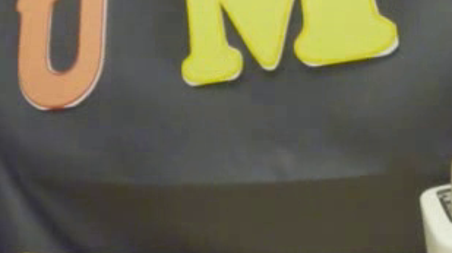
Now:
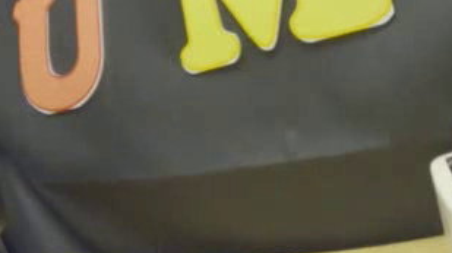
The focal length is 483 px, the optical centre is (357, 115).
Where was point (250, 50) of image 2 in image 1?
[252, 68]
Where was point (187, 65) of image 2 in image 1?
[188, 76]
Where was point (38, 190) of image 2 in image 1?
[25, 185]
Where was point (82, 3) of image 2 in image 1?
[88, 3]
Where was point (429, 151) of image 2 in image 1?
[420, 183]
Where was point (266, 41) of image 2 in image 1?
[269, 61]
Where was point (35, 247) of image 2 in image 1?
[16, 241]
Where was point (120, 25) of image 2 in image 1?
[124, 29]
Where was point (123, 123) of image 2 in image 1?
[117, 127]
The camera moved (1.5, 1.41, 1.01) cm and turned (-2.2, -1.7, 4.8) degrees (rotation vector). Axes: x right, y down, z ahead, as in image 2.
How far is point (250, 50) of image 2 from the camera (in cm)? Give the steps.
Match in image 1: (252, 68)
Lens distortion: too large to triangulate
Depth by eye ≈ 67.0 cm
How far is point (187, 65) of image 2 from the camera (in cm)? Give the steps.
Match in image 1: (188, 76)
Lens distortion: too large to triangulate
Depth by eye ≈ 70.5 cm
